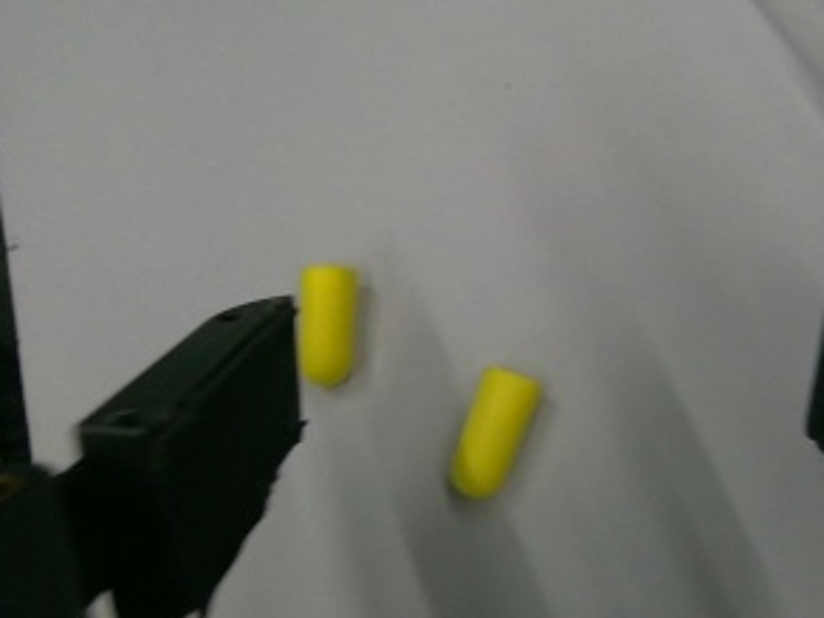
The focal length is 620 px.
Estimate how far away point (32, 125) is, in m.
0.16
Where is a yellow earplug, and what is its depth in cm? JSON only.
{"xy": [500, 413], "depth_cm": 12.1}
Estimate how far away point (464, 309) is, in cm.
14.0
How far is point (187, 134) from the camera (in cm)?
16.1
